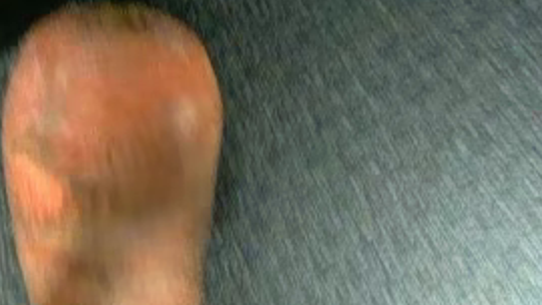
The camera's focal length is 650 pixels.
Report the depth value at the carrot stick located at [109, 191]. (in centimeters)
The carrot stick located at [109, 191] sits about 8.8 cm away.
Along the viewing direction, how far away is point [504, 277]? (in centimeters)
It's 12.6 cm away.
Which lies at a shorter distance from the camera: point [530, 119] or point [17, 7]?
Point [17, 7] is closer.
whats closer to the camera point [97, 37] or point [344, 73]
Point [97, 37] is nearer the lens.
